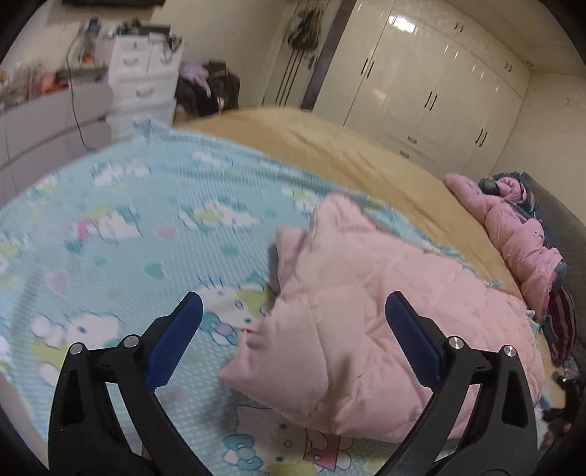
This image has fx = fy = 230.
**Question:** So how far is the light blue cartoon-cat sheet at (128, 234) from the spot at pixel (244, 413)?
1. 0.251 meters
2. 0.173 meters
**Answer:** 1

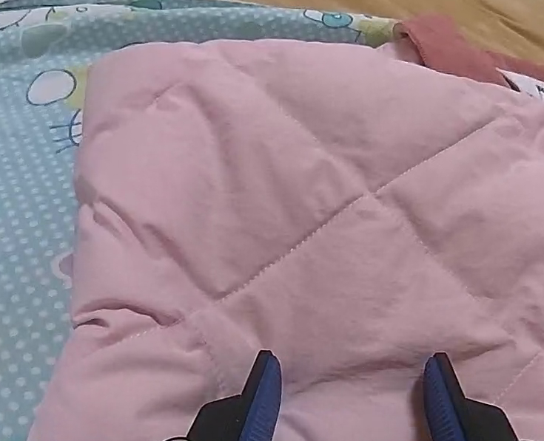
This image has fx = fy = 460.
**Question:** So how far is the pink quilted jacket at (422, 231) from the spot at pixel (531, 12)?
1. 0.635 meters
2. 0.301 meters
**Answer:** 1

